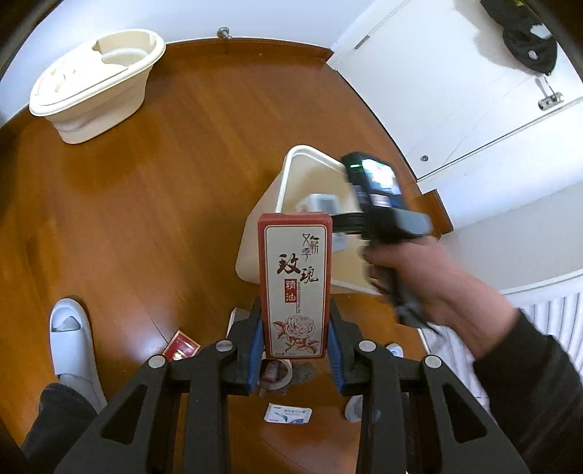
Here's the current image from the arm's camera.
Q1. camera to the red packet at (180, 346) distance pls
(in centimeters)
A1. about 43.7 cm

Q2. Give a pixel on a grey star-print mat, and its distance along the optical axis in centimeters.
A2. not visible

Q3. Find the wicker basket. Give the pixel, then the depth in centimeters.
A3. wicker basket not visible

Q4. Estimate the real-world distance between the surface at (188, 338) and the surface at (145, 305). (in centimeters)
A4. about 12.8 cm

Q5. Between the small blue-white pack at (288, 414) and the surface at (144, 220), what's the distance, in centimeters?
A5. about 66.0 cm

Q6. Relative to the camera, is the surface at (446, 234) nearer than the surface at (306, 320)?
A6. nope

